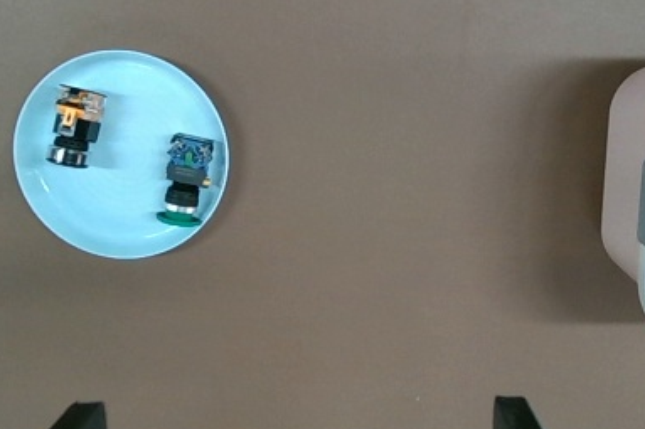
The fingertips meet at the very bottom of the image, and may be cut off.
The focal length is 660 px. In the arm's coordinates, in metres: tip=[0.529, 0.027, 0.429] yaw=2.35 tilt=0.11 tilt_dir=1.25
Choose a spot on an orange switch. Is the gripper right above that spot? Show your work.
Orange switch: pixel (76, 130)
Spot straight below the gripper: (311, 148)
Offset right in the picture: about -0.195 m
Offset up in the picture: about 0.024 m
Picture right, in the arm's axes = (cos(yaw), sin(yaw)) = (cos(2.35), sin(2.35)) = (-0.703, 0.711)
Picture up, in the arm's axes = (-sin(yaw), cos(yaw)) = (-0.711, -0.703)
Move = offset right * picture right + offset up * picture up = -0.195 * (-0.703, 0.711) + 0.024 * (-0.711, -0.703) = (0.120, -0.156) m
Target = tip + move = (0.529, 0.027) + (0.120, -0.156) = (0.649, -0.129) m
Distance to move = sqrt(0.120^2 + (-0.156)^2) = 0.197 m
Lined up (within 0.02 m)? 0.197 >= 0.02, so no
